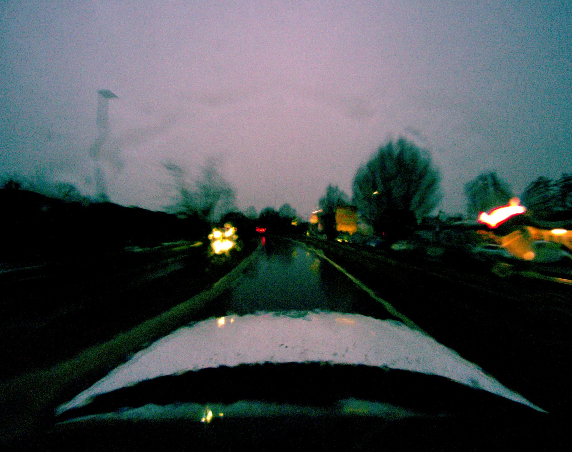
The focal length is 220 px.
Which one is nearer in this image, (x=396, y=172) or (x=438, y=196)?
(x=438, y=196)

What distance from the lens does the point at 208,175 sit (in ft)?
23.8

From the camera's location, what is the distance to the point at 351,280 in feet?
22.0

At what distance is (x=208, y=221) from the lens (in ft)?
25.4

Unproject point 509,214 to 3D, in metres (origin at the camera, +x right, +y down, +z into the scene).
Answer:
(34.01, -1.76, 33.32)

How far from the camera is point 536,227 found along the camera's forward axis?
3080 cm

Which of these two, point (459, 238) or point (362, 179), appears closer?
point (362, 179)

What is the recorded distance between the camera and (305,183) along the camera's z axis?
22068 millimetres

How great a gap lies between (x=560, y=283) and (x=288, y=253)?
25689 mm

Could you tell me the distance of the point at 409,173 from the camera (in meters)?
11.1

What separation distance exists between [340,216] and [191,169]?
34.4 feet

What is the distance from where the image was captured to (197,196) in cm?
776

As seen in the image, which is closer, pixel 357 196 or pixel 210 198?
pixel 210 198

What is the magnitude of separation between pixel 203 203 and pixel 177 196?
35.7 inches

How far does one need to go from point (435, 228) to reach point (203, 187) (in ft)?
196

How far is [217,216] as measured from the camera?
786 cm

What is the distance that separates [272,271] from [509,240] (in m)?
48.1

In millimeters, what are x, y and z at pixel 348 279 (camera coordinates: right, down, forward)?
(1947, 1630, 6833)

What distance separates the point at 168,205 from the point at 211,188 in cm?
159

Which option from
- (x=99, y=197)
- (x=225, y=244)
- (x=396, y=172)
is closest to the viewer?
(x=225, y=244)

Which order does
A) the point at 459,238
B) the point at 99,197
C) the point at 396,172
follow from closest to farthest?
1. the point at 99,197
2. the point at 396,172
3. the point at 459,238

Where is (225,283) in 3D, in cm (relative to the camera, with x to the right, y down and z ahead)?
(-164, 156, 608)

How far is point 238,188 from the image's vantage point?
768cm
